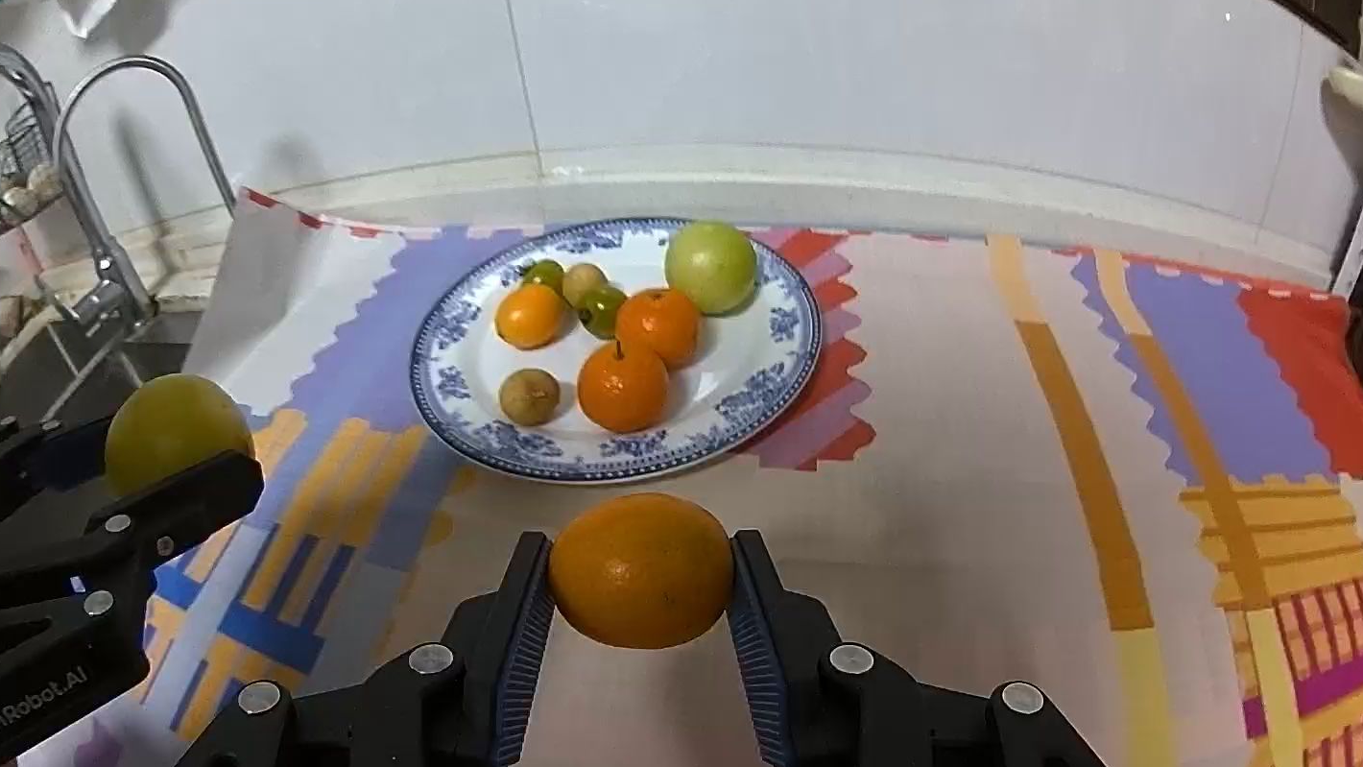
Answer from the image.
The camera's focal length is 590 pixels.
The estimated width of the orange at pixel (x=638, y=569) is 0.033 meters.
Straight-line distance, the orange at pixel (x=638, y=569) to the blue-and-white plate at pixel (x=755, y=362): 0.195 meters.
The yellow-green fruit at pixel (x=175, y=422) is at a depth of 0.118 meters.
In this photo, of the orange at pixel (x=638, y=569) and the blue-and-white plate, the one closer to the camera is the orange.
